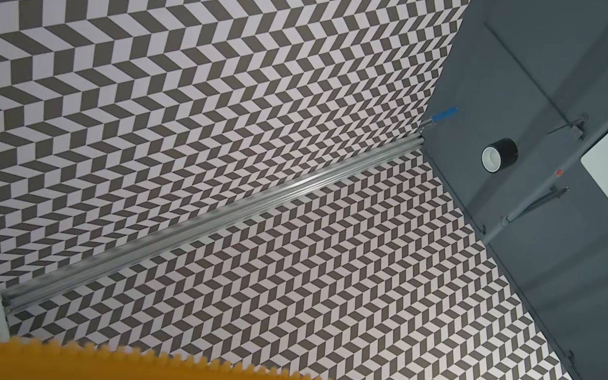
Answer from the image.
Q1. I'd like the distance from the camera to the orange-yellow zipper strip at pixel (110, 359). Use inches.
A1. 4.2

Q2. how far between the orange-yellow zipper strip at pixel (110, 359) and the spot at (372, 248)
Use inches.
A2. 26.6

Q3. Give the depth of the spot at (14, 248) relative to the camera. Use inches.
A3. 23.9

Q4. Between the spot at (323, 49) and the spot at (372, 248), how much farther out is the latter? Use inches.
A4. 6.2

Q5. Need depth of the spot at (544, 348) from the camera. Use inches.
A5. 24.0

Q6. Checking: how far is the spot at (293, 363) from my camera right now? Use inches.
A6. 24.3

